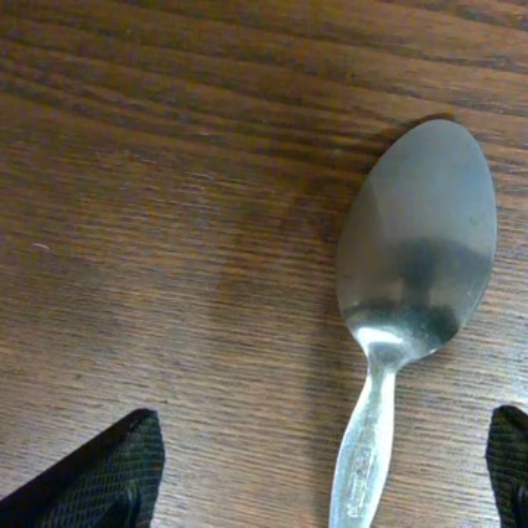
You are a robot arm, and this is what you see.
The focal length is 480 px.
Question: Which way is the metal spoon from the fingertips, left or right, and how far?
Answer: Right: 0.7 inches.

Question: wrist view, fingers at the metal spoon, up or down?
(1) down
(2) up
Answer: (2) up

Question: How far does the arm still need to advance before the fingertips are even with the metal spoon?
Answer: 0.4 inches.

